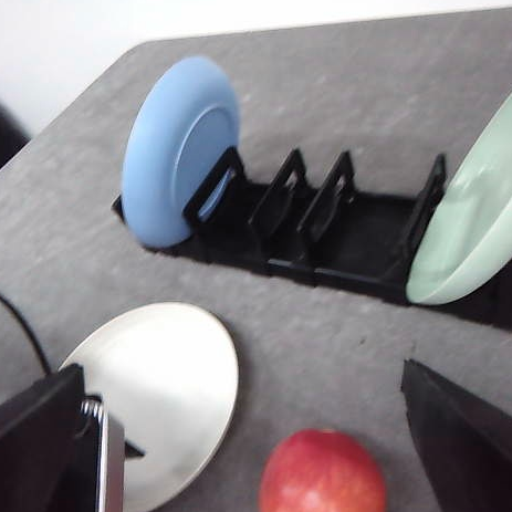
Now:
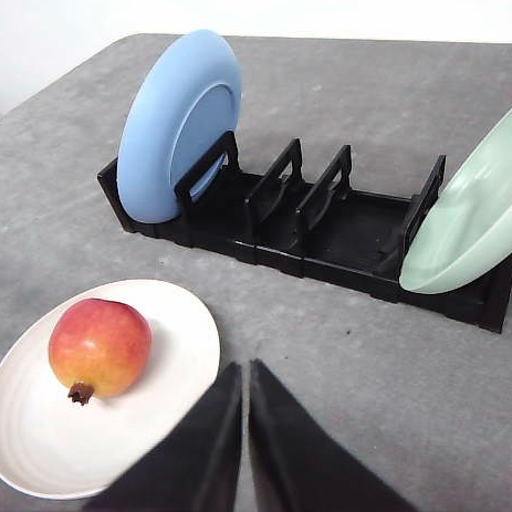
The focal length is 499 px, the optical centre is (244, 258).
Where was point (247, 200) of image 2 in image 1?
[250, 220]
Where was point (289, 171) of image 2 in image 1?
[294, 180]
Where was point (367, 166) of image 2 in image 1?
[375, 161]
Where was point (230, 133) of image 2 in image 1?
[231, 149]
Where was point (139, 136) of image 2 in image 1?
[140, 173]
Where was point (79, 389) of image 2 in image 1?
hidden
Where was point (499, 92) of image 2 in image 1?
[509, 63]
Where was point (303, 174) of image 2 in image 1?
[310, 178]
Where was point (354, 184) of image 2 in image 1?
[361, 183]
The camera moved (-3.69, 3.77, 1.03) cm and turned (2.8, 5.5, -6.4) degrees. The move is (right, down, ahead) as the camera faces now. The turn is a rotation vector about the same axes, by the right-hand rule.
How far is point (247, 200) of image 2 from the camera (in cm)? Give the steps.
Match in image 1: (250, 220)
Lens distortion: small
Corrected for the turn = (250, 220) rotated by (-2.8, -5.5, 6.4) degrees = (205, 243)
Disparity in y = 243 − 200 = 43 px
Pixels from centre = 243 − 258 = -15 px
Depth = (focal length × move down − pixels from centre × move ahead) ÷ disparity = (499 × 3.77 − (-15) × 1.03) ÷ 43 = (1881.23 − (-15.45)) ÷ 43 = 1896.68 ÷ 43 = 44.1 cm
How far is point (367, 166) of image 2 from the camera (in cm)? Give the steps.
Match in image 1: (375, 161)
Lens distortion: small
Corrected for the turn = (375, 161) rotated by (-2.8, -5.5, 6.4) degrees = (333, 200)
Disparity in x = 333 − 367 = -34 px
Pixels from centre = 333 − 244 = 89 px
Depth = (focal length × move right − pixels from centre × move ahead) ÷ disparity = (499 × (-3.69) − 89 × 1.03) ÷ (-34) = (-1841.31 − 91.67) ÷ (-34) = -1932.98 ÷ (-34) = 56.9 cm
